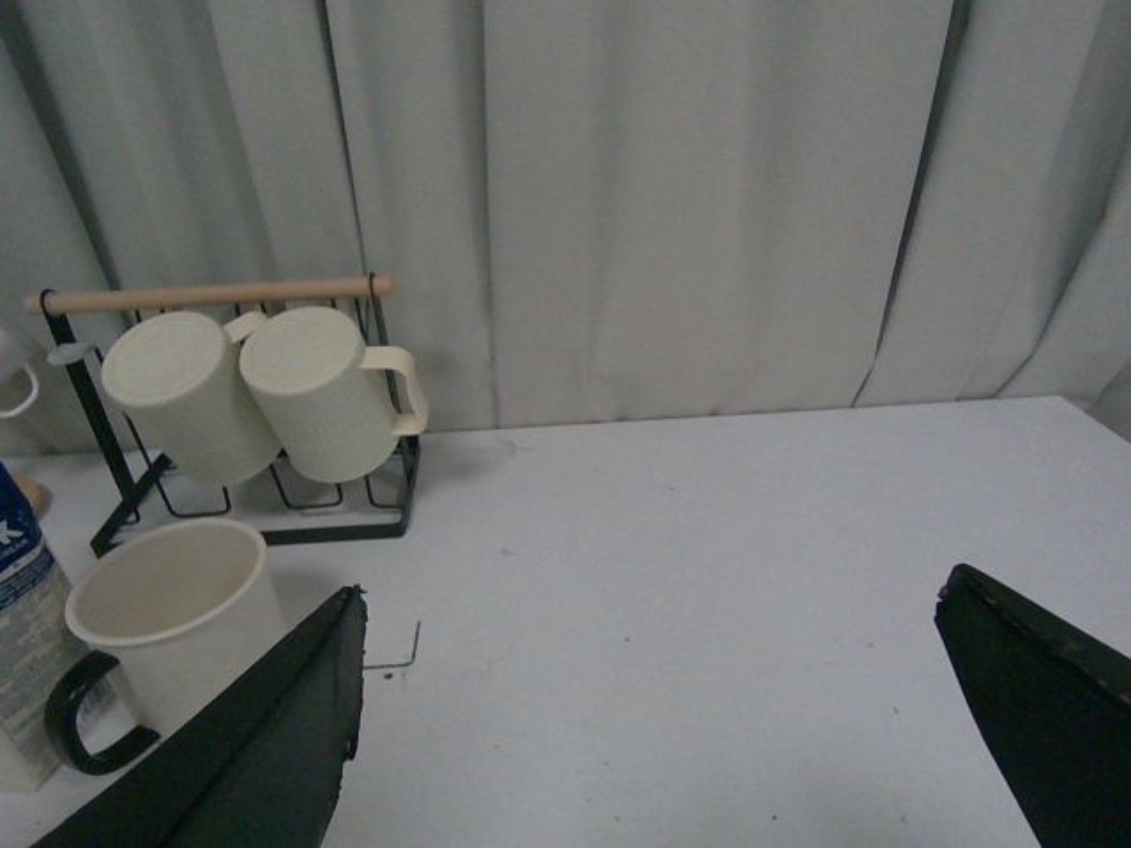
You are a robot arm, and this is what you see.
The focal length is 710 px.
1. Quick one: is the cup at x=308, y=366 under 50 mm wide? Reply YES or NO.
NO.
